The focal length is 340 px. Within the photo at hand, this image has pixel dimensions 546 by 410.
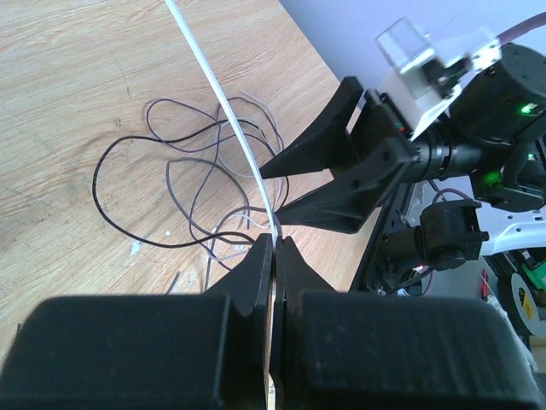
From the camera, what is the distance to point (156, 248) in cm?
32.3

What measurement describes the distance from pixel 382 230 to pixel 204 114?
347mm

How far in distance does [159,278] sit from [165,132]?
0.528ft

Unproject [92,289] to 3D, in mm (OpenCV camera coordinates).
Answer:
(-151, 70, 277)

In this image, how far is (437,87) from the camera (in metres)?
0.225

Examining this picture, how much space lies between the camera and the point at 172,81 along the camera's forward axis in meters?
0.403

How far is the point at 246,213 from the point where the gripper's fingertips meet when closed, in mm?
259

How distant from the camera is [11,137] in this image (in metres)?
0.277

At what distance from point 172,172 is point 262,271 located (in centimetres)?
29.0

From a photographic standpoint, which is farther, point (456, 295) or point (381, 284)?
point (456, 295)

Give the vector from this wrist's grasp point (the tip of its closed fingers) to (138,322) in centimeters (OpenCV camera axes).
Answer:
(-0.7, -0.7, -11.7)

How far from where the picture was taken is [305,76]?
59.6 centimetres

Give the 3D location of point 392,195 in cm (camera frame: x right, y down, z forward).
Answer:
(23.2, -2.1, 65.2)

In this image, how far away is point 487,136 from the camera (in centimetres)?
26.8

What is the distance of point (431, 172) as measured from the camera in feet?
0.965

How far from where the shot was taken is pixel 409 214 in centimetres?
65.2

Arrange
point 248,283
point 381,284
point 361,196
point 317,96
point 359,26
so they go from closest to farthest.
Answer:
point 248,283, point 361,196, point 381,284, point 317,96, point 359,26

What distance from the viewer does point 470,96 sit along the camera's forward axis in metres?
0.263

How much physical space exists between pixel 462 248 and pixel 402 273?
120mm

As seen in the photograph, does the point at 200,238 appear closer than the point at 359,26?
Yes

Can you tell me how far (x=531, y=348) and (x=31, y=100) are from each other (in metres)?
1.033

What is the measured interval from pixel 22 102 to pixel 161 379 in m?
0.352

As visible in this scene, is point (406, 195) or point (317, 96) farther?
point (406, 195)

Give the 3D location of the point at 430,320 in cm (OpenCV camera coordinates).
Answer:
(1.5, 1.1, 3.2)

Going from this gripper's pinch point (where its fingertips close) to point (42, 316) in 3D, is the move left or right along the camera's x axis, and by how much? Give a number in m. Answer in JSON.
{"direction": "left", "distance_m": 0.017}

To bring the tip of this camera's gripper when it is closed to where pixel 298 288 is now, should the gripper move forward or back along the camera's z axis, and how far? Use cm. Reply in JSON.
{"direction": "back", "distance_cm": 6.5}

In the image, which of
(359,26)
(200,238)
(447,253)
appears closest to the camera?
(200,238)
